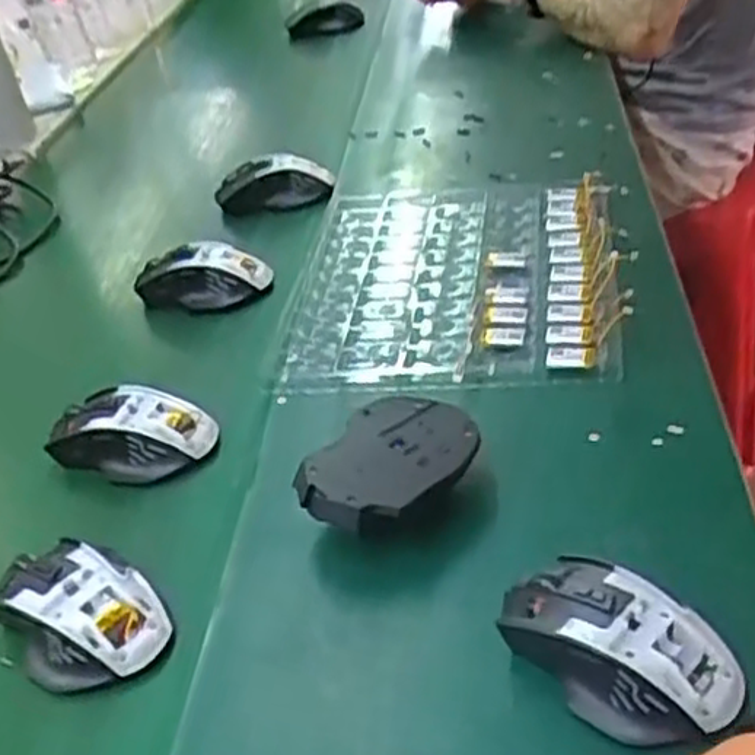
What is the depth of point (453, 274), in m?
0.759
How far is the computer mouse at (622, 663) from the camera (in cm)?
44.7
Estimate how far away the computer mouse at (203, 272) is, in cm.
80.8
